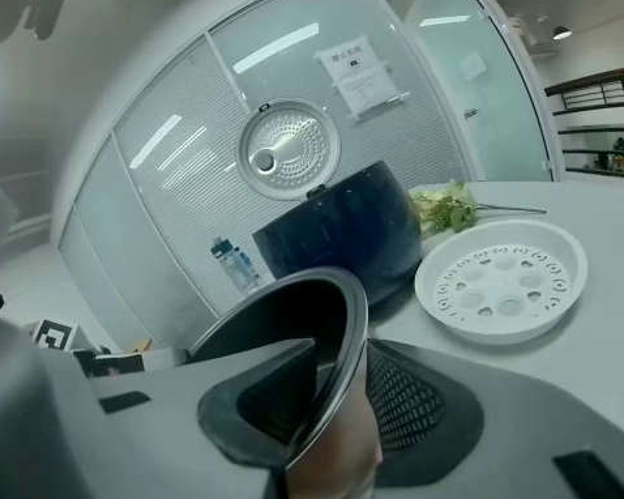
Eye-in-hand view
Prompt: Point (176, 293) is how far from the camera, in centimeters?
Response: about 155.4 centimeters

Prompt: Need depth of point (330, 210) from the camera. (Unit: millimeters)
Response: about 233 millimeters

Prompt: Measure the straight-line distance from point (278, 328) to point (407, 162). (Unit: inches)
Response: about 47.9 inches

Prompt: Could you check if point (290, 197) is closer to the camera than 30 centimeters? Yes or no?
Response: no

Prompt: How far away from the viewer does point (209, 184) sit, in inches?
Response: about 47.8 inches

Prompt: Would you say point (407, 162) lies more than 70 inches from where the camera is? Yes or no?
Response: no

